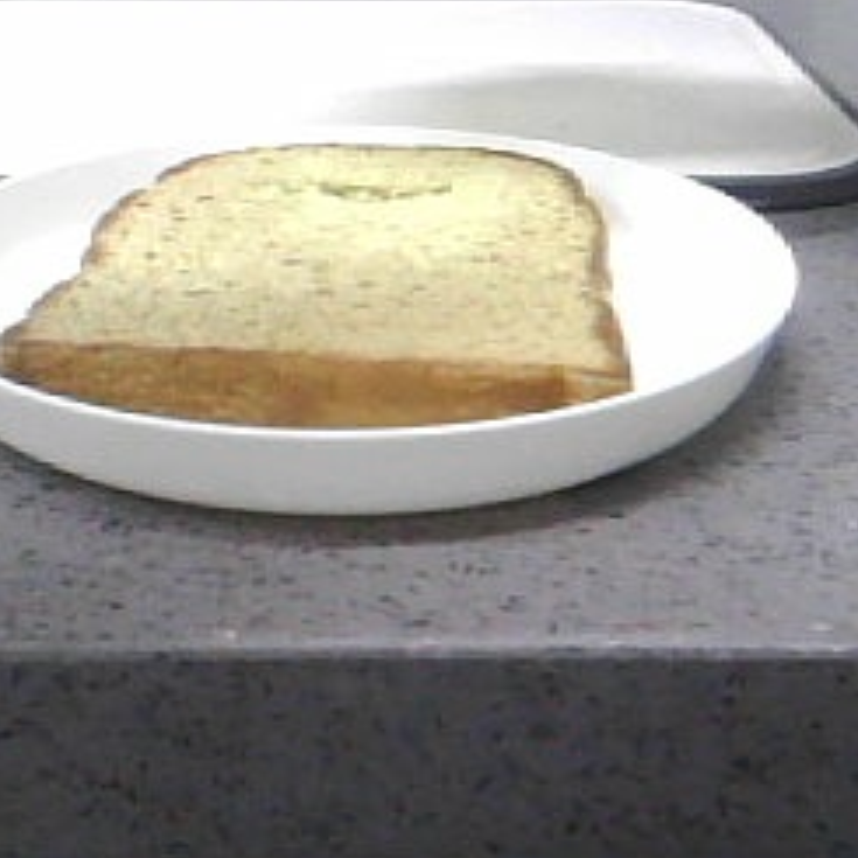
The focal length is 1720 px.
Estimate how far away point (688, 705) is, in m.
0.262
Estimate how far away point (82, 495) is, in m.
0.302
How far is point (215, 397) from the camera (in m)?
0.307
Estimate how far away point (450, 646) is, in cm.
26.0
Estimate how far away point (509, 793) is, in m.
0.268
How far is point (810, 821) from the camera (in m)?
0.271
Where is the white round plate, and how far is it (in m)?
(709, 295), 0.377 m
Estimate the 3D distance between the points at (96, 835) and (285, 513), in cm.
6.0
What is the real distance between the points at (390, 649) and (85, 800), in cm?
5.4
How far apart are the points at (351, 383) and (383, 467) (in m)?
0.029
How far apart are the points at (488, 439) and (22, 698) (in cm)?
8.4
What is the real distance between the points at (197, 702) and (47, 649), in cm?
2.4
